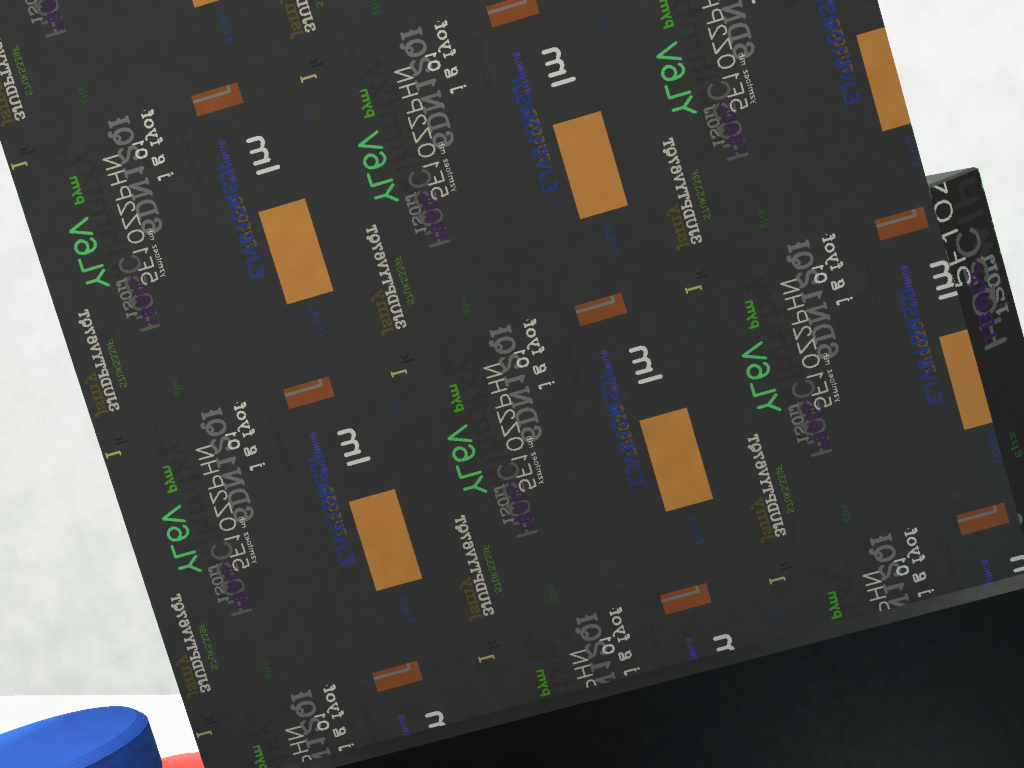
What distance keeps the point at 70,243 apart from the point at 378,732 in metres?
0.13

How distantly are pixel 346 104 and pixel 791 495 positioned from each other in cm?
13.1

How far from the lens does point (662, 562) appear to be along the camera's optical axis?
53.3cm

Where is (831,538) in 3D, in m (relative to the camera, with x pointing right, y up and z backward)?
(0.071, -0.035, -0.529)

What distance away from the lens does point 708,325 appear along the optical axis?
20.61 inches

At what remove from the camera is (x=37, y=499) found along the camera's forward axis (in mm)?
3398

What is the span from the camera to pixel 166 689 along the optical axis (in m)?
3.44

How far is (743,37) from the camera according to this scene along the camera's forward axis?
51.3 cm

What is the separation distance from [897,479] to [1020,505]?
136 millimetres

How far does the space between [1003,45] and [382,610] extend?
293.5cm

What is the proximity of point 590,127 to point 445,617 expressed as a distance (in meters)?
0.12

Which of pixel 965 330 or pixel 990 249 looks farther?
pixel 990 249

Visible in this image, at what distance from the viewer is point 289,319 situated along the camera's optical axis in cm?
53.0

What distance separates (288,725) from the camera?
54.6cm

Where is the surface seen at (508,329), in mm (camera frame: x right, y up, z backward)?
(-1, 12, -527)

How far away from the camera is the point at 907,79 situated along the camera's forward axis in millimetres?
3339

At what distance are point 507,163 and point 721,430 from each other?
0.08 metres

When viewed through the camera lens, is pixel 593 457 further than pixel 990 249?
No

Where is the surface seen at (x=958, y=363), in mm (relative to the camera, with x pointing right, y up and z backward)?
(98, 5, -521)

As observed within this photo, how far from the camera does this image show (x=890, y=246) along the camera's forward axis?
518 mm
